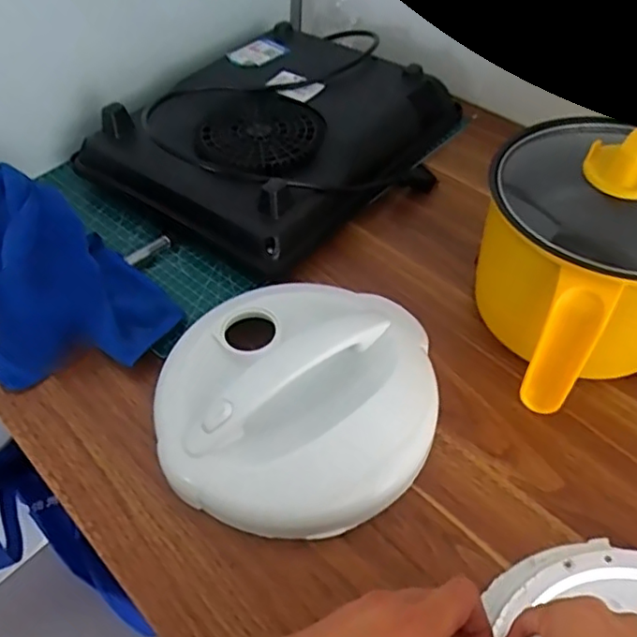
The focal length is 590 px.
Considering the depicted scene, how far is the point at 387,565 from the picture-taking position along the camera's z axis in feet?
1.220

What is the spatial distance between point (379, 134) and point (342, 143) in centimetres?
4.6

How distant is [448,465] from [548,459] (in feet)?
0.230

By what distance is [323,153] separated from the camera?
22.19 inches

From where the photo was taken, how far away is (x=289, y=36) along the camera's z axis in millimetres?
725

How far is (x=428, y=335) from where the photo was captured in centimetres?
48.1

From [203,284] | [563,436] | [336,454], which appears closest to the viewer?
[336,454]

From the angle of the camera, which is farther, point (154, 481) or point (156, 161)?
point (156, 161)

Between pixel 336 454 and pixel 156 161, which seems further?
pixel 156 161

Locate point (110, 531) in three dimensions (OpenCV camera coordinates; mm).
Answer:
(-136, 139, 388)

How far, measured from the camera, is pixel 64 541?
0.940m

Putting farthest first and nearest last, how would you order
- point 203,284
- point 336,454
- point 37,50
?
point 37,50 → point 203,284 → point 336,454

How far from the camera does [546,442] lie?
0.421m

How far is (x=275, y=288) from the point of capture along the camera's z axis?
0.487m

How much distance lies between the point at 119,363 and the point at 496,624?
0.317 meters

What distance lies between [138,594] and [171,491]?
0.217ft

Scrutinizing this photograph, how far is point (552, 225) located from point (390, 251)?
0.488 ft

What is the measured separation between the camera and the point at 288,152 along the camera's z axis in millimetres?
557

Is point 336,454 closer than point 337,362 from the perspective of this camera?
Yes

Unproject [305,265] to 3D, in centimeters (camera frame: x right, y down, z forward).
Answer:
(-1.1, -4.8, 53.4)

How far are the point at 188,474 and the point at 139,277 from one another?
0.184 meters

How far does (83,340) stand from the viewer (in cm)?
47.7

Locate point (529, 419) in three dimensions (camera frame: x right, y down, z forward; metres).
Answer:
(0.154, 0.073, 0.432)
